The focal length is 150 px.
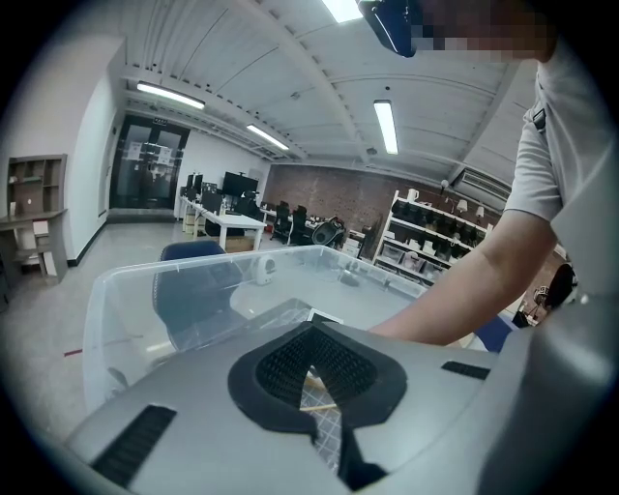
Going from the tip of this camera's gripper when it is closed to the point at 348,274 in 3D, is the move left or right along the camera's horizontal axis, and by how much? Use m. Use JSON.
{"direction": "right", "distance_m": 0.145}

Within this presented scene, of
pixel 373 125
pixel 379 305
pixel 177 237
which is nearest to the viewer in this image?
pixel 379 305

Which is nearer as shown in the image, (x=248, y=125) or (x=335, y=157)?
(x=248, y=125)

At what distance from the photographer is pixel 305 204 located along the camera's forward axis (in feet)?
14.457

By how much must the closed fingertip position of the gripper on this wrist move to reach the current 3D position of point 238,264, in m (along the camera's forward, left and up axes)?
(0.180, 0.155, 0.019)

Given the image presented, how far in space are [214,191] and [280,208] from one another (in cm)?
198.9

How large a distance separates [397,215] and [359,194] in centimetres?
122.4

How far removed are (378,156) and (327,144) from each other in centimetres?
131.9

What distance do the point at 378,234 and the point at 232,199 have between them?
4436 mm

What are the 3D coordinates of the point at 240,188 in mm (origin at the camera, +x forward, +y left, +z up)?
(4325, 2217, 1968)

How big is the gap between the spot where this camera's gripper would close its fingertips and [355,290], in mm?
462

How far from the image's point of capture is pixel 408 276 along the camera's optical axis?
2.587m

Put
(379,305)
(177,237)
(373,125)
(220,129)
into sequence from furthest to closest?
(220,129) > (177,237) > (373,125) > (379,305)

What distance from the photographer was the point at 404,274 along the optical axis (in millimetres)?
2658

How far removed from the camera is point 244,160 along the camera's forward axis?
13.755 ft

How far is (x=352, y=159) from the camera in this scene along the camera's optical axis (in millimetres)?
3494

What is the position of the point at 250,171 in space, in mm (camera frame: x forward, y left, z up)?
(4559, 1994, 2673)

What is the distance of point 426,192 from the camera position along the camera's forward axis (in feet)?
8.799

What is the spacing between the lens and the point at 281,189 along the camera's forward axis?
4.842m

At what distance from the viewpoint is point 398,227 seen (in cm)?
293.7

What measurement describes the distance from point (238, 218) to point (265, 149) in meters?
3.849

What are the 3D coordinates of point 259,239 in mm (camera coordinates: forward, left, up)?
(1924, 660, 120)

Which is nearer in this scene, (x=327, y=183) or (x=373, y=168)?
(x=373, y=168)

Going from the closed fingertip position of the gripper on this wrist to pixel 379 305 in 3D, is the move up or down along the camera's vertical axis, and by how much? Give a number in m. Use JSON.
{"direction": "down", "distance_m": 0.153}

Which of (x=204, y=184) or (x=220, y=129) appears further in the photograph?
(x=220, y=129)

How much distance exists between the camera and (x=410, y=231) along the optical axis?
9.130ft

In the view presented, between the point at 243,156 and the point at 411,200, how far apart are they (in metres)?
4.963
